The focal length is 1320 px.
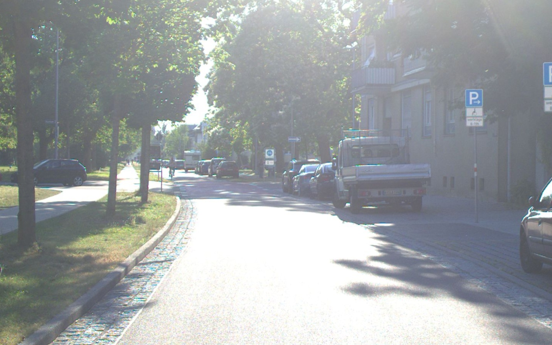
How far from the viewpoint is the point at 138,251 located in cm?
2122

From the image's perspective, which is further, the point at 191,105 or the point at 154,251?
the point at 191,105

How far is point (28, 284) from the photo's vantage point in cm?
1616

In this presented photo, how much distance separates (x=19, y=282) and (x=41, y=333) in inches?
173

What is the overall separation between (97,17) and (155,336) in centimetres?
606

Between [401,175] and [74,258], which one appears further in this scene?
[401,175]

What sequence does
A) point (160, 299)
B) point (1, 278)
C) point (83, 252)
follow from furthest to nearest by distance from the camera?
point (83, 252), point (1, 278), point (160, 299)

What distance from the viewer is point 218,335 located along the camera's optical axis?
12.2 m

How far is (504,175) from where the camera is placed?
143 feet

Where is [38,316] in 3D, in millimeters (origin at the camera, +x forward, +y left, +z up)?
(13179, 2357, -1412)

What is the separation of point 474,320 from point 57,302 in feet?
14.7

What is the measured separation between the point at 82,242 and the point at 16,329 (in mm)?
11129

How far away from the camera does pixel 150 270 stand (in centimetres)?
1859

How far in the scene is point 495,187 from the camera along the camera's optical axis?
44.9 metres

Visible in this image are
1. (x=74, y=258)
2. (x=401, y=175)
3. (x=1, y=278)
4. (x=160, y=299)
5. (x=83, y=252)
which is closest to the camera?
(x=160, y=299)

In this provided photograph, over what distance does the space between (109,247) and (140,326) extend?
30.8 feet

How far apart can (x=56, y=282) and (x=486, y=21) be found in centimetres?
2293

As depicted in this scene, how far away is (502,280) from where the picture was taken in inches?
685

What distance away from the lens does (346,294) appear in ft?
50.2

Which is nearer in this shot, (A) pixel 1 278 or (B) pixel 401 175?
(A) pixel 1 278

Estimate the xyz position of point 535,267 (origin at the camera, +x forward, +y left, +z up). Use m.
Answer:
(17.72, -3.48, -1.27)

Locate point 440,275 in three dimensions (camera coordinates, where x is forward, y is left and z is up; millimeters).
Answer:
(17968, -2232, -1389)

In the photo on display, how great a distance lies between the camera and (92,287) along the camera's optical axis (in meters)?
15.8
